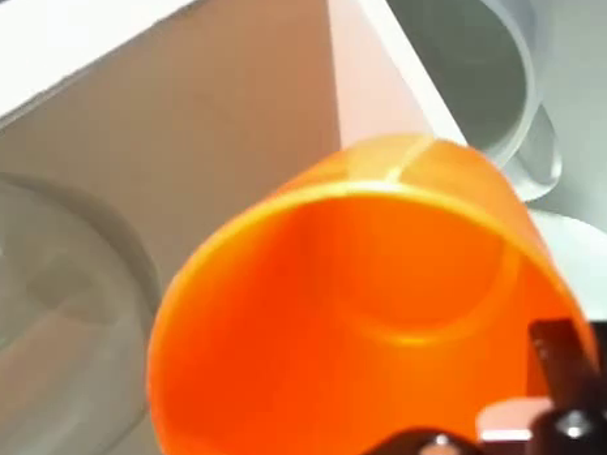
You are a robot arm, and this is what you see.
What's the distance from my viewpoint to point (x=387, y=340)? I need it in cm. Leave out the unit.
23.6

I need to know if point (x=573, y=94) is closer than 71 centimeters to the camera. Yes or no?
Yes.

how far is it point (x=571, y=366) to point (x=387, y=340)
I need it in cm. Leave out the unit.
9.6

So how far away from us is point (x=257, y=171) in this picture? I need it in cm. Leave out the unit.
26.5

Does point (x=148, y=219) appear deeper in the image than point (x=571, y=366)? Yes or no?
Yes.

